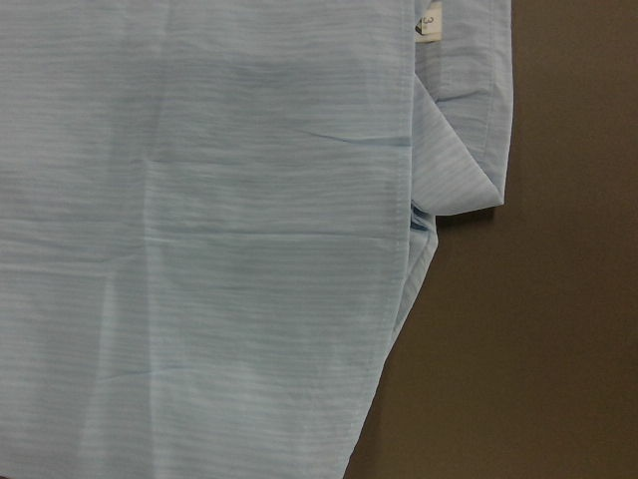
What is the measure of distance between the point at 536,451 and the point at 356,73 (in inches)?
9.31

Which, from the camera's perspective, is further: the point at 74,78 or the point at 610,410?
the point at 74,78

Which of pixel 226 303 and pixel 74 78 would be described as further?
pixel 74 78

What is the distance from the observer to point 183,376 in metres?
0.26

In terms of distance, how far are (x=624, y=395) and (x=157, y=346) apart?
0.859 feet

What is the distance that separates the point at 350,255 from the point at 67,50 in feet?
0.73

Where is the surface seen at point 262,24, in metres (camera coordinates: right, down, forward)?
(-0.036, -0.132, 0.284)

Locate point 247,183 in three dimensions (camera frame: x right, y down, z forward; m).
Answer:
(-0.043, -0.033, 0.276)

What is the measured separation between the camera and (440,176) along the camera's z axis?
26.0 centimetres

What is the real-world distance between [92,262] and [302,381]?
0.14 meters

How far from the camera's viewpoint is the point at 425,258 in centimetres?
26.5

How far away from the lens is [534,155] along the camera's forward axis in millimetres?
266

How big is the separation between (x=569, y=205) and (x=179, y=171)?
8.99 inches

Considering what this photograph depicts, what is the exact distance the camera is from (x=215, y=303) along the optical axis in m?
0.27

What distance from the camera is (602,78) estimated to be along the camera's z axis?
267 mm

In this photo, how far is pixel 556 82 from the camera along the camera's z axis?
0.882ft

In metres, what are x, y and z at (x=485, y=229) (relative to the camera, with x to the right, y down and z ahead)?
(0.095, -0.005, 0.265)

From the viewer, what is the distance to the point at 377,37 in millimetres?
277

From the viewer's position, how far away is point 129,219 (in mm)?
279

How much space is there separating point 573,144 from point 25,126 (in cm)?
33.5
